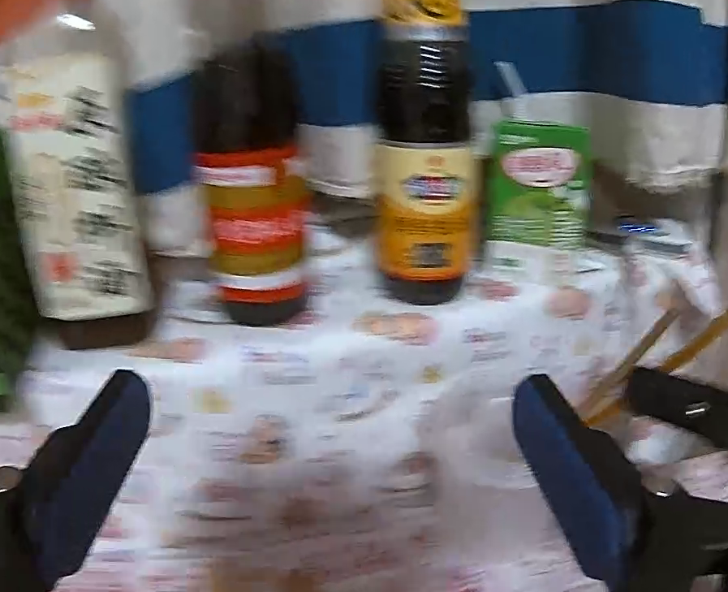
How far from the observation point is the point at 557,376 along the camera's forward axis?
1.158 ft

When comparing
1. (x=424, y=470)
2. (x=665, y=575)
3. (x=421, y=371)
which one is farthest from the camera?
(x=424, y=470)

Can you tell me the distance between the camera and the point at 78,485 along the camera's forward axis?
0.252 ft

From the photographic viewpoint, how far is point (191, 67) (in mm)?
241

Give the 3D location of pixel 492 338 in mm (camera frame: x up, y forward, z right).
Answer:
(-28, 313, 82)

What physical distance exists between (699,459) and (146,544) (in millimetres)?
433

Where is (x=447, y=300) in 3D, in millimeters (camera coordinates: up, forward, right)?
(-4, 314, 53)

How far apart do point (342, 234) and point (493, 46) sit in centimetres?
17.9

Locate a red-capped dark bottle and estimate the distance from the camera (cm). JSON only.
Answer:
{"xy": [253, 184], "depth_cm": 25.2}

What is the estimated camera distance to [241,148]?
0.247m

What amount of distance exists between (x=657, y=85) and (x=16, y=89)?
36.3 cm

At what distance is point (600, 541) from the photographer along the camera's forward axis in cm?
7.2

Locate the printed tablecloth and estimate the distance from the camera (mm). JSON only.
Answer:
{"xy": [411, 591], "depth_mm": 273}

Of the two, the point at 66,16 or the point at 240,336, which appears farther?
the point at 240,336

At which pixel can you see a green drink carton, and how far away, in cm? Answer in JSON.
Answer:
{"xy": [541, 196], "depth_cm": 31.3}

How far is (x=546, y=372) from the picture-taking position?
345mm

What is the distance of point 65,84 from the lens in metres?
0.196

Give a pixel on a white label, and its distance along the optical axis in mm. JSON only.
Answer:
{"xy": [75, 184], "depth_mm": 219}

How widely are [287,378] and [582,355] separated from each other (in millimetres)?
227

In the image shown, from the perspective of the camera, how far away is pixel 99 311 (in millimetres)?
251

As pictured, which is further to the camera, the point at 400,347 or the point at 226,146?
the point at 400,347

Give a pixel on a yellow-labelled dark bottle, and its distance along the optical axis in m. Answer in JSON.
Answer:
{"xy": [424, 152], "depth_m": 0.268}
